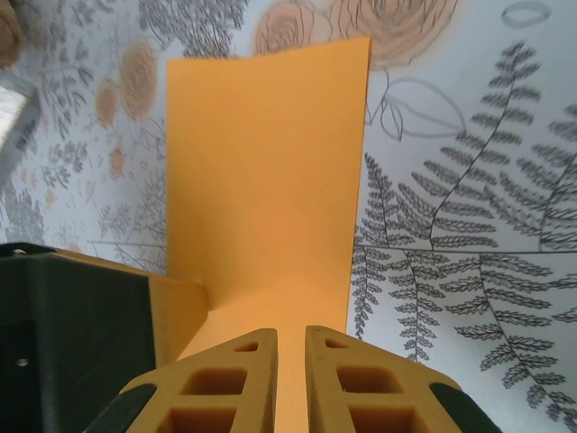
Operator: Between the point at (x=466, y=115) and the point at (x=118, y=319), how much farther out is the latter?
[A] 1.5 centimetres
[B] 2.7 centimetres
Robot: B
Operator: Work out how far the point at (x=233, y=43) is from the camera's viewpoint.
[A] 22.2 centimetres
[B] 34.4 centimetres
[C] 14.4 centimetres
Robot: C
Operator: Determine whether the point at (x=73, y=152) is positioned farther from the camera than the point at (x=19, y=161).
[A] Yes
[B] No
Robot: B
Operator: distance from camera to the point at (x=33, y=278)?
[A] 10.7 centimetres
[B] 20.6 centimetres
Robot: A
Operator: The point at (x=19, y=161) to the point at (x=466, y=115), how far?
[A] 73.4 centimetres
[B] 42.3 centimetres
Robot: B
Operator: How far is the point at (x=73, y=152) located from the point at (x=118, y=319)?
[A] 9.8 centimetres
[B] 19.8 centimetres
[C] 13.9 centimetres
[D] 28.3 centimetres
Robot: B
